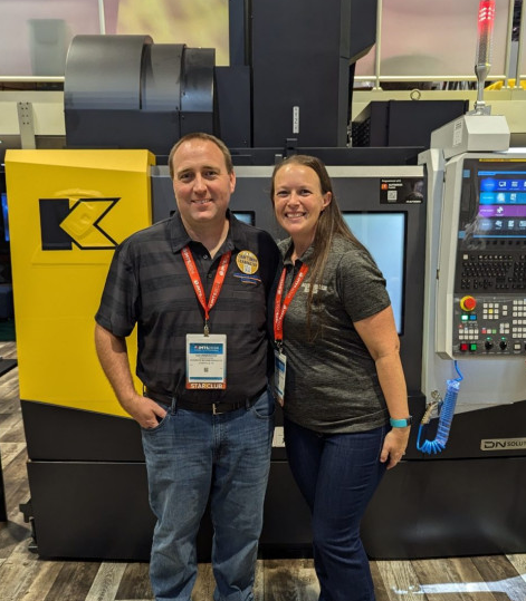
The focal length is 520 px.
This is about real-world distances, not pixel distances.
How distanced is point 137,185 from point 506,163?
1396 millimetres

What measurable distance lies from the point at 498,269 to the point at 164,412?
134cm

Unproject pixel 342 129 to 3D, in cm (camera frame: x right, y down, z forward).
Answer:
(36, -78, 240)

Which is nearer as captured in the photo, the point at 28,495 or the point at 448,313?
the point at 448,313

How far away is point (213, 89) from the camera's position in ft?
7.37

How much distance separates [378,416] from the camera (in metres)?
1.53

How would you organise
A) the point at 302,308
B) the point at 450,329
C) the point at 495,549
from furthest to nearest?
the point at 495,549 > the point at 450,329 > the point at 302,308

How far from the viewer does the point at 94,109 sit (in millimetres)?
2193

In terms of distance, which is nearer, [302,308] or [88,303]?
[302,308]

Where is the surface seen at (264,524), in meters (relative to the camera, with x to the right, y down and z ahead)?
(0.01, 1.04, 2.39)

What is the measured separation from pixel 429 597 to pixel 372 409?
1188mm

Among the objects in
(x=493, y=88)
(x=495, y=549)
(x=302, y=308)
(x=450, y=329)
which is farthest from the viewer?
(x=493, y=88)

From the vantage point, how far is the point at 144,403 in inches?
65.0

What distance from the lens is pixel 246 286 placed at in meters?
1.67

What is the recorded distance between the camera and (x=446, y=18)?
5.52 metres

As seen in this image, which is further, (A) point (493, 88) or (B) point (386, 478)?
(A) point (493, 88)

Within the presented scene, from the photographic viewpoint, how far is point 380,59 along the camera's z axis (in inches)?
222

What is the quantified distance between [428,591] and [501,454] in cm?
68

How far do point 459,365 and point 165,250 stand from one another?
1.30m

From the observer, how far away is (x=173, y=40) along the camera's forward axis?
5616 mm

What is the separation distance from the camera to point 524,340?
1996mm

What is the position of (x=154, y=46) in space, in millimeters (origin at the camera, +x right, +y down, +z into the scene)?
(-476, -1120, 2338)

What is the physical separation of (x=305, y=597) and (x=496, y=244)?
163 centimetres
